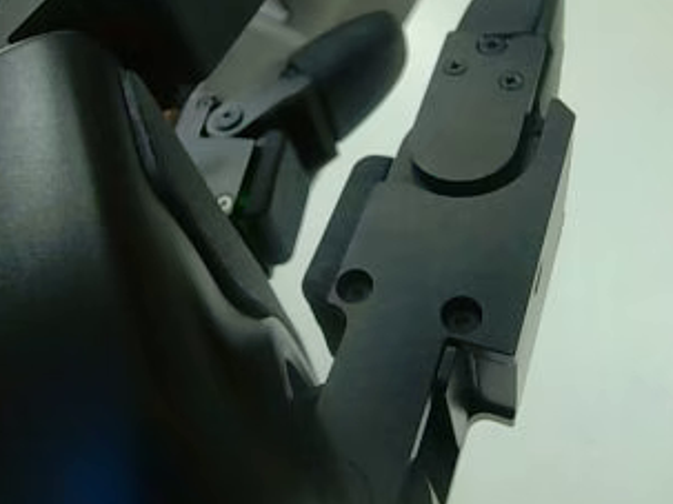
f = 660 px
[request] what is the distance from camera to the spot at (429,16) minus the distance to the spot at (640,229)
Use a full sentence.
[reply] The additional distance from the camera to the spot at (429,16), beyond the spot at (640,229), is 9.4 inches.
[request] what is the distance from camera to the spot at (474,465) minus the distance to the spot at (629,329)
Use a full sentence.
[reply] The additional distance from the camera to the spot at (474,465), beyond the spot at (629,329), is 2.2 inches.
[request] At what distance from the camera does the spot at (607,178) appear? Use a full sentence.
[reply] From the look of it, the spot at (607,178) is 12.3 inches from the camera.
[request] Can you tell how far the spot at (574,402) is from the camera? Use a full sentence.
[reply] From the look of it, the spot at (574,402) is 11.8 inches from the camera.
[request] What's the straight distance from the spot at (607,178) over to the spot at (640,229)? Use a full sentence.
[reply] distance from the spot at (607,178) to the spot at (640,229) is roughly 1.3 inches
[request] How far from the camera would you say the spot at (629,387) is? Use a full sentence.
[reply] From the look of it, the spot at (629,387) is 11.0 inches from the camera.
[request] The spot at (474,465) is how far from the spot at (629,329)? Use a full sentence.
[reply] Measured point to point, the spot at (629,329) and the spot at (474,465) are 4.3 inches apart.
